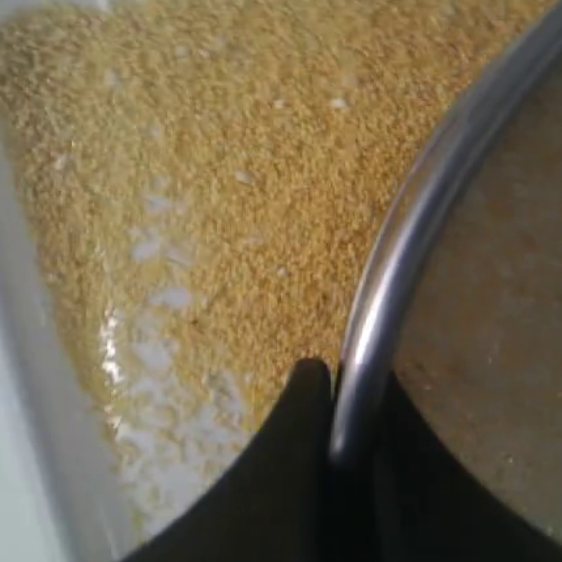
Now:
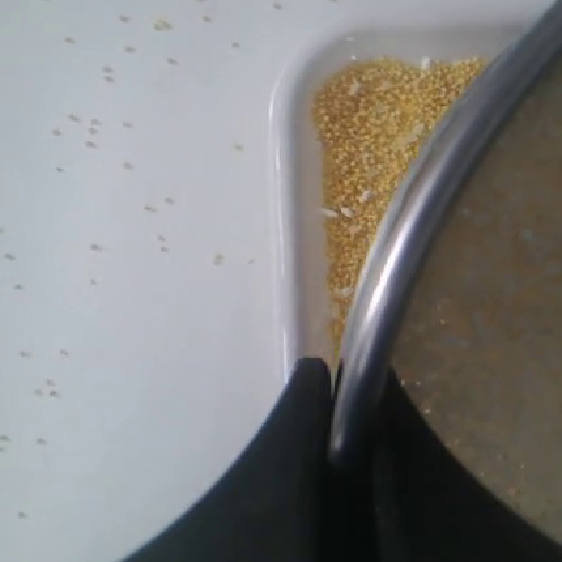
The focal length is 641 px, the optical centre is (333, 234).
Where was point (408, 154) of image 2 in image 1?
[104, 109]
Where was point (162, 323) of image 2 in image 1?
out of view
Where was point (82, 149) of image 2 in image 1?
out of view
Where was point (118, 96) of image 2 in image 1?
out of view
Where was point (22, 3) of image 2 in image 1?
out of view
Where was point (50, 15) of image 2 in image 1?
out of view
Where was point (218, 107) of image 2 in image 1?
out of view
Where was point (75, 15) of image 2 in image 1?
out of view
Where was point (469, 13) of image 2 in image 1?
out of view
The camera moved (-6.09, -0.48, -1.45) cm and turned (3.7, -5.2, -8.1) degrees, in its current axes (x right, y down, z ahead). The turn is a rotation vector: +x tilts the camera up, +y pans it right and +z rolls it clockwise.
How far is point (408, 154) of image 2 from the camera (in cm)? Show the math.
Match in image 1: (104, 109)
Lens distortion: small
With the camera's turn undone = (104, 109) rotated by (-3.7, 5.2, 8.1) degrees = (186, 128)
Disparity in x = 186 - 408 = -222 px
Pixels from centre = 186 - 333 = -147 px
Depth = (focal length · move right - pixels from centre · move ahead) / disparity = (641 · (-6.09) - (-147) · (-1.45)) / (-222) = (-3903.69 - 213.15) / (-222) = -4116.84 / (-222) = 18.5 cm
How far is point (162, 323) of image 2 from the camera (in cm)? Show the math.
Match in image 1: out of view, so can't triangulate
Depth ≈ 19.2 cm
